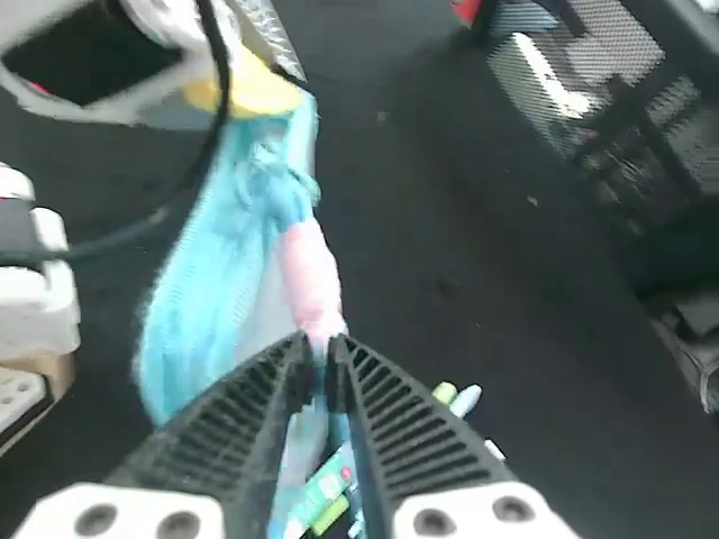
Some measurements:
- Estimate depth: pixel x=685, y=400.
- 461mm
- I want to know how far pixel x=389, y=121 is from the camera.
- 491mm
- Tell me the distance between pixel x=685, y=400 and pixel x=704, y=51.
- 296mm
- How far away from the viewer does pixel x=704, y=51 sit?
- 378mm
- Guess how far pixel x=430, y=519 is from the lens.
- 78mm
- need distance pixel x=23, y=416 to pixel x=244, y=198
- 191mm
